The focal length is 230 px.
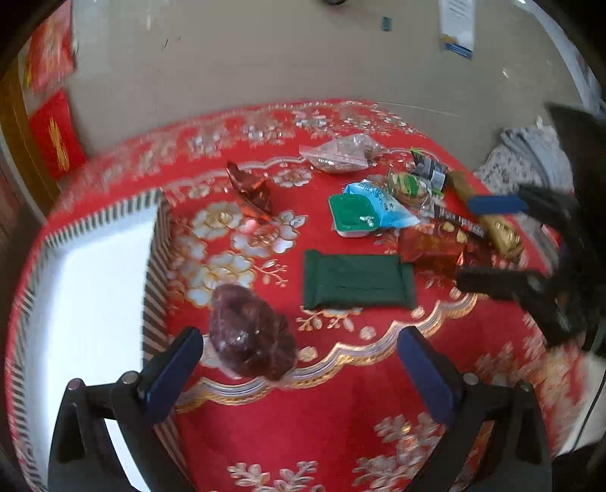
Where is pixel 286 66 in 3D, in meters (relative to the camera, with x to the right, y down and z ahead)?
(-0.033, -0.487, 0.434)

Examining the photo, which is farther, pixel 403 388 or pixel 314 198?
pixel 314 198

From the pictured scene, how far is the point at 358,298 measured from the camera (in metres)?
0.18

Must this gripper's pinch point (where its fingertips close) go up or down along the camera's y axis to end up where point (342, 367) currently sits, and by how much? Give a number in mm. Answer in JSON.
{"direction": "down", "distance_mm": 43}

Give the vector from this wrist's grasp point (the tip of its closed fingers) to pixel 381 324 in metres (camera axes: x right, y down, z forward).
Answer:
(0.066, 0.017, 0.043)

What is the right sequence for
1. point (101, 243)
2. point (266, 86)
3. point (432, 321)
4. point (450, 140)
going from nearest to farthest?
point (432, 321) → point (101, 243) → point (266, 86) → point (450, 140)

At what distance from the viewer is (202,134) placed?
376 millimetres

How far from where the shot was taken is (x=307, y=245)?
0.22 meters

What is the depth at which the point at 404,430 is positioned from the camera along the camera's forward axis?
4.82 inches

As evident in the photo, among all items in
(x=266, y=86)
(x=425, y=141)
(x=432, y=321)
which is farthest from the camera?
(x=266, y=86)

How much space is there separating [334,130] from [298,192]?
8.31 inches

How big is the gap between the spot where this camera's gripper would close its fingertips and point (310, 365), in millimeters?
49

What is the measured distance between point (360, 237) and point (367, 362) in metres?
0.12

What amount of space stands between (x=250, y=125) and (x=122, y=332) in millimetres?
409

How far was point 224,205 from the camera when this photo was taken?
0.25 meters

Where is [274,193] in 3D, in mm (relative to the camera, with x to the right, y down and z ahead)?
(-29, -78, 264)

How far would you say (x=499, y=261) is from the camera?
0.669 feet

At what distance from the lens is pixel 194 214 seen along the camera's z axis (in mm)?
243

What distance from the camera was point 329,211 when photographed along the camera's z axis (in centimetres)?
24.7

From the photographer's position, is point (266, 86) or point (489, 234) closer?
point (489, 234)

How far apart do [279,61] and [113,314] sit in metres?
0.61

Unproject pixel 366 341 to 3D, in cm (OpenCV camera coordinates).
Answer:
(5.1, 6.3, 16.6)

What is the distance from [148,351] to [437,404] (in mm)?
165

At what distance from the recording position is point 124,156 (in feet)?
1.17

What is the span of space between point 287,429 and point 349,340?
8.1 centimetres

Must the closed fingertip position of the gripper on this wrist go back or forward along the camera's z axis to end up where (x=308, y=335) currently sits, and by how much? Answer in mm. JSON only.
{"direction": "forward", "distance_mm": 38}

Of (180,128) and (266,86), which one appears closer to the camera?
(180,128)
